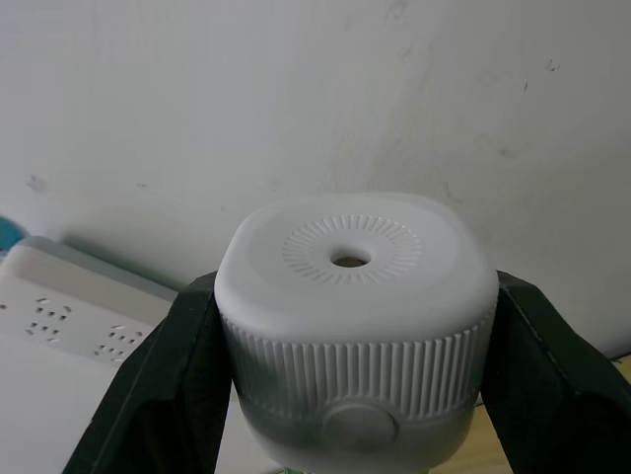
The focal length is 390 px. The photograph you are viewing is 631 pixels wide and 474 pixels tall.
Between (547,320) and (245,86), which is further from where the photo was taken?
(245,86)

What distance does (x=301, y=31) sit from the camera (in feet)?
0.45

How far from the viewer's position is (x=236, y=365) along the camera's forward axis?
7.5cm

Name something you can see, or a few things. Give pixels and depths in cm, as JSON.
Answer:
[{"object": "mosquito repellent heater", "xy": [355, 315], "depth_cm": 6.4}]

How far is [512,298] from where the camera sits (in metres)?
0.07

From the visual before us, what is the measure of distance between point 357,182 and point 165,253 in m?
0.12

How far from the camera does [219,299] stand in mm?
72

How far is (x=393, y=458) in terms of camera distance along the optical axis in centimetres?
7.4

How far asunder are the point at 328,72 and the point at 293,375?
117 millimetres

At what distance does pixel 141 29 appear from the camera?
0.14 m

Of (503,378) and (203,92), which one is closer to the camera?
(503,378)

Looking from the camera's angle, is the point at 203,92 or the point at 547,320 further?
the point at 203,92

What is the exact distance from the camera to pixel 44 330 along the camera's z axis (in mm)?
225

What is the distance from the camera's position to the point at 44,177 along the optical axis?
7.36 inches

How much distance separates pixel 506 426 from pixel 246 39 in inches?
5.56

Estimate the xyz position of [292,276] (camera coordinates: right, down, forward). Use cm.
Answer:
(-0.5, 0.7, 7.3)

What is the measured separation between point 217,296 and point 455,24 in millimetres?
122

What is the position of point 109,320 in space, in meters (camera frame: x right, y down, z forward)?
(-0.118, 0.046, 0.218)
